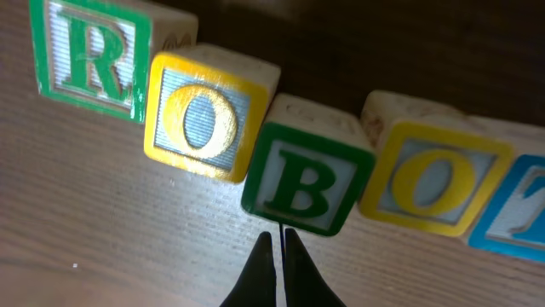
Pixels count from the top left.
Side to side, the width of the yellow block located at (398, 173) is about 3.0 centimetres.
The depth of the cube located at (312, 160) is 6.9 centimetres.
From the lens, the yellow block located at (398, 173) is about 7.1 centimetres away.
